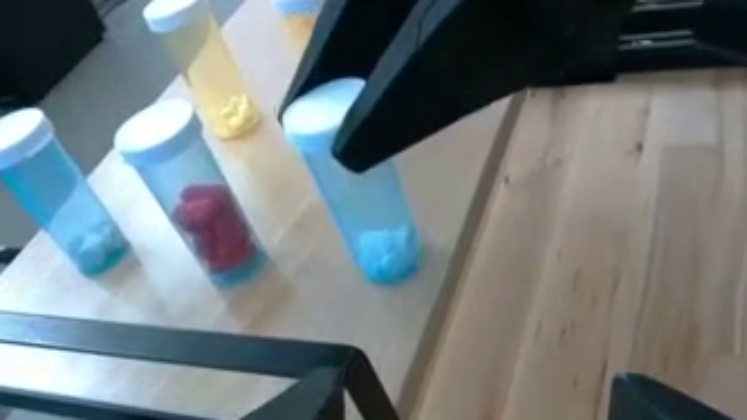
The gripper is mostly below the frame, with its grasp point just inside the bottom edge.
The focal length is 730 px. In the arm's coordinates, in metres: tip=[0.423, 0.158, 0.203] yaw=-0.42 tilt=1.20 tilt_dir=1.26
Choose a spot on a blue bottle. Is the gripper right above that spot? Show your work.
Blue bottle: at (19, 151)
Going straight down, the gripper lands: below the picture
Error right in the picture ≈ -0.151 m
Error up in the picture ≈ 0.139 m
Picture right, in the arm's axes = (cos(yaw), sin(yaw)) = (cos(-0.42), sin(-0.42)) = (0.913, -0.408)
Picture up, in the arm's axes = (-sin(yaw), cos(yaw)) = (0.408, 0.913)
Move = error right × picture right + error up × picture up = -0.151 × (0.913, -0.408) + 0.139 × (0.408, 0.913) = (-0.081, 0.189) m
Goal = tip + move = (0.423, 0.158) + (-0.081, 0.189) = (0.342, 0.347) m
Distance to move = √((-0.081)² + 0.189²) = 0.206 m
Lined up (within 0.02 m)? 0.206 ≥ 0.02, so no
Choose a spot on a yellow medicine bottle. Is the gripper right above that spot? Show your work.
Yellow medicine bottle: at (178, 14)
Going straight down, the gripper lands: below the picture
Error right in the picture ≈ -0.112 m
Error up in the picture ≈ 0.216 m
Picture right, in the arm's axes = (cos(yaw), sin(yaw)) = (cos(-0.42), sin(-0.42)) = (0.913, -0.408)
Picture up, in the arm's axes = (-sin(yaw), cos(yaw)) = (0.408, 0.913)
Move = error right × picture right + error up × picture up = -0.112 × (0.913, -0.408) + 0.216 × (0.408, 0.913) = (-0.014, 0.243) m
Goal = tip + move = (0.423, 0.158) + (-0.014, 0.243) = (0.409, 0.401) m
Distance to move = √((-0.014)² + 0.243²) = 0.243 m
Lined up (within 0.02 m)? 0.243 ≥ 0.02, so no
